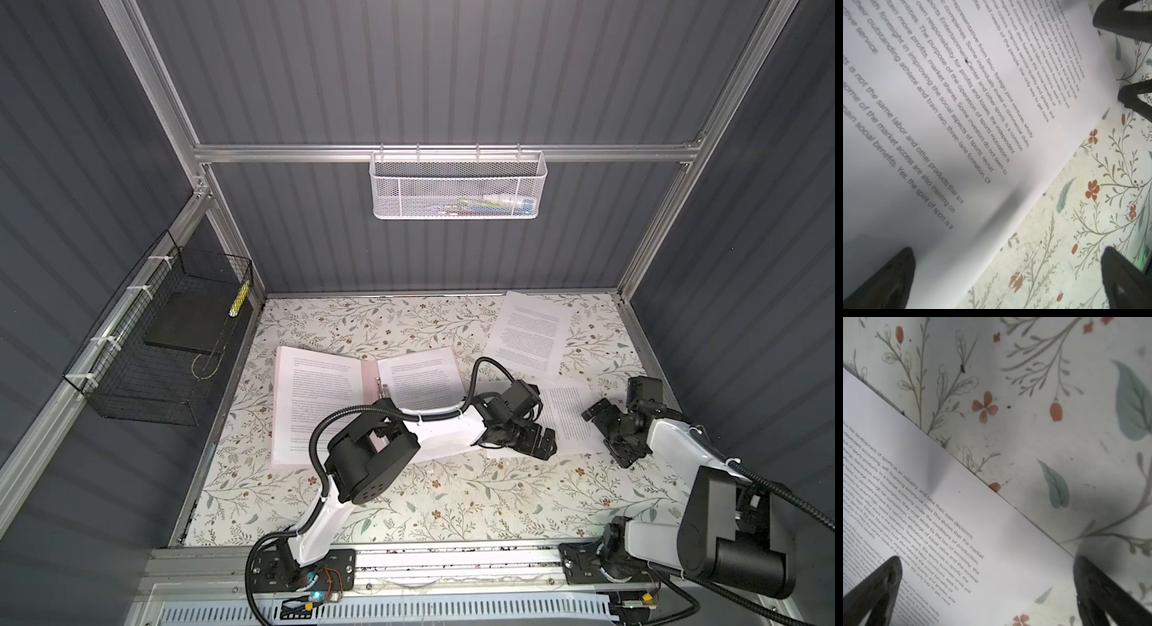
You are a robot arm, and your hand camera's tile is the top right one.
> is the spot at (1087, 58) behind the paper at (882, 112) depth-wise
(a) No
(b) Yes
b
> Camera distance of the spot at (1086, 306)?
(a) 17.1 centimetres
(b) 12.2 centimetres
a
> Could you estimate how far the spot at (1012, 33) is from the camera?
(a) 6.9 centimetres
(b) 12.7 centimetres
b
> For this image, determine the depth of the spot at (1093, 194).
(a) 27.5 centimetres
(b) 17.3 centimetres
b
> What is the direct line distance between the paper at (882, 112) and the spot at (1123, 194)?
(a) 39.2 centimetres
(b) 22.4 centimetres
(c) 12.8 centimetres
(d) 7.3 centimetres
b
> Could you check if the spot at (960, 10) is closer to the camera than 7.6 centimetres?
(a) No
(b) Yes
a
